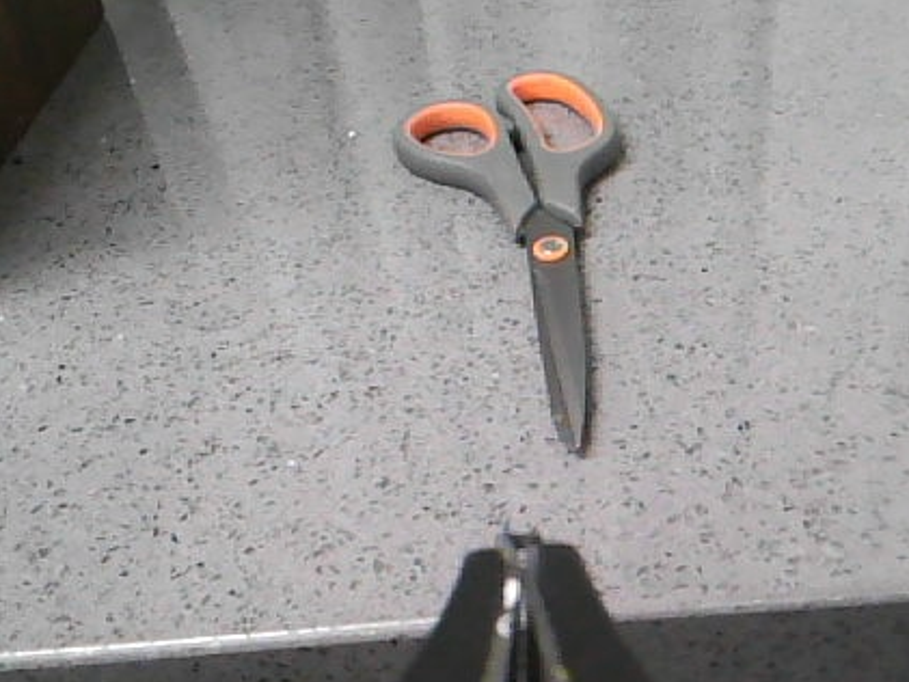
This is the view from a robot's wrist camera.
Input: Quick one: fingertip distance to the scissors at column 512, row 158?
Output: about 26.5 centimeters
